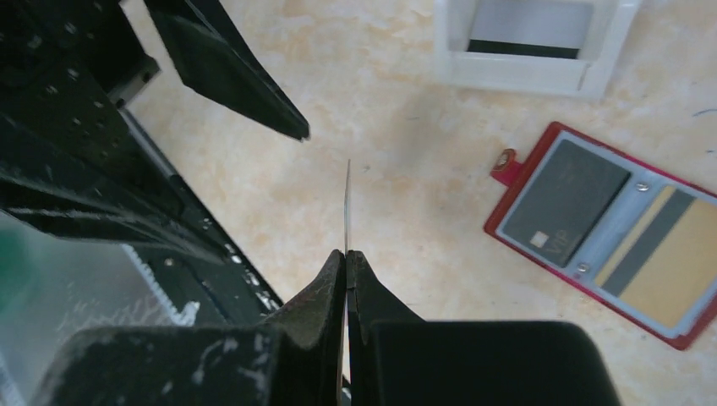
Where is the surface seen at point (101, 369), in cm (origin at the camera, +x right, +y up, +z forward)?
(-2.2, -1.4, 3.1)

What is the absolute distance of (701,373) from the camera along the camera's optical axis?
0.252 m

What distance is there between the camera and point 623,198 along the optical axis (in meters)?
0.265

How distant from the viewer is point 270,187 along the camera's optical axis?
400mm

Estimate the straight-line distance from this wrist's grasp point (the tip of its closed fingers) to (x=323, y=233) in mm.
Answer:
227

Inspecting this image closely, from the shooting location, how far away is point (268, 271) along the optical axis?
39.9 centimetres

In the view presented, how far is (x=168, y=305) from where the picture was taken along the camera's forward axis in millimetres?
449

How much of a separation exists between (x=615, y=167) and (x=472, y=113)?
0.381 feet

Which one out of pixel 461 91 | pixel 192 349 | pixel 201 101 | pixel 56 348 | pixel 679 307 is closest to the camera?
pixel 192 349

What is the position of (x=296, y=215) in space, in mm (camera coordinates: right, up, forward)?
(-66, -10, 387)

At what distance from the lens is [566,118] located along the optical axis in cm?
28.7

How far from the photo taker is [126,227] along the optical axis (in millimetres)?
155

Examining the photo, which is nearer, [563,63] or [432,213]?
[563,63]

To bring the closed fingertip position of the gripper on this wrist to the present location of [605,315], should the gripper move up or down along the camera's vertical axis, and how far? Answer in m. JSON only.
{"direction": "down", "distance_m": 0.063}

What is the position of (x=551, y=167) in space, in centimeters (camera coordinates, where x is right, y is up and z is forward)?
(14.9, 3.0, 28.0)

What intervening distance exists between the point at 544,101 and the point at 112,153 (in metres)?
0.301

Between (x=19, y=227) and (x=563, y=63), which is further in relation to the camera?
(x=19, y=227)

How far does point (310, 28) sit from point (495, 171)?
0.241m

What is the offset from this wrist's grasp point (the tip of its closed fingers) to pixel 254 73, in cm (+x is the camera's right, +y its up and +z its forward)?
(-4.2, 7.9, 1.2)

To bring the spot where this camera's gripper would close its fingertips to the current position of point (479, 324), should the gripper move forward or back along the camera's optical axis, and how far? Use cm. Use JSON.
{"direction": "back", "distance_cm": 11.5}

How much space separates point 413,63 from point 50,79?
275 mm

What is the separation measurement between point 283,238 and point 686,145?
35.0 centimetres

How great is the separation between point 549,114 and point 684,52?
94 millimetres

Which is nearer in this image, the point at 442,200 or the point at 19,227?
the point at 442,200

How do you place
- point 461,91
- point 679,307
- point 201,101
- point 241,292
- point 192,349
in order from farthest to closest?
point 201,101, point 241,292, point 461,91, point 679,307, point 192,349

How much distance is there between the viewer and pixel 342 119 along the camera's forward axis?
366 mm

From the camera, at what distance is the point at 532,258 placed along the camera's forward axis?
0.288 metres
